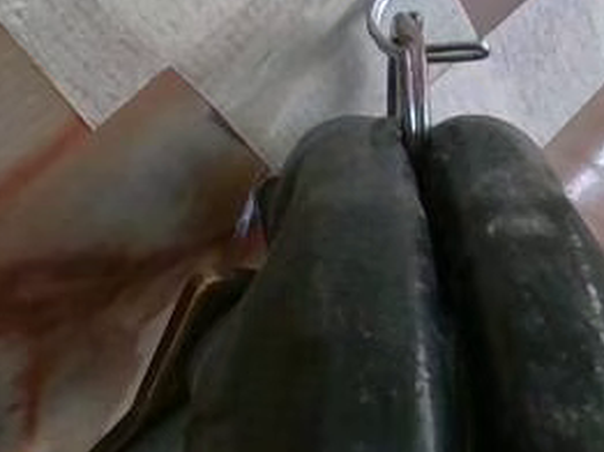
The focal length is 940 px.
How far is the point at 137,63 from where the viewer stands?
9.7 centimetres

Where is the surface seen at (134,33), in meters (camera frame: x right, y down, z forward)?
(-0.017, -0.020, 0.094)

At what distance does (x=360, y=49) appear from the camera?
0.379 feet

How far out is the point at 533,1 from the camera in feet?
0.429

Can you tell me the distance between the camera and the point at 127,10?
0.301 ft

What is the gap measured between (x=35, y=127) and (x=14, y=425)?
48 mm

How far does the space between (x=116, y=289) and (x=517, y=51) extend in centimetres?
6.7

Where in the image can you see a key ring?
(399,84)

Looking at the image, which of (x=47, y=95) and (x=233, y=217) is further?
(x=233, y=217)

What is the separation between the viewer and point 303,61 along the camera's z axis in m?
0.111

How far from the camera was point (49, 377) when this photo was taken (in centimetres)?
12.4

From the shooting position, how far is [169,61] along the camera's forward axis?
0.099m

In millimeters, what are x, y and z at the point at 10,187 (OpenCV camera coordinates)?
(-31, -4, 99)

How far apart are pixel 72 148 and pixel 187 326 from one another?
0.093 ft

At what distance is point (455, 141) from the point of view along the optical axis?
0.337 ft

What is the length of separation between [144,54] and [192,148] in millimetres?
17
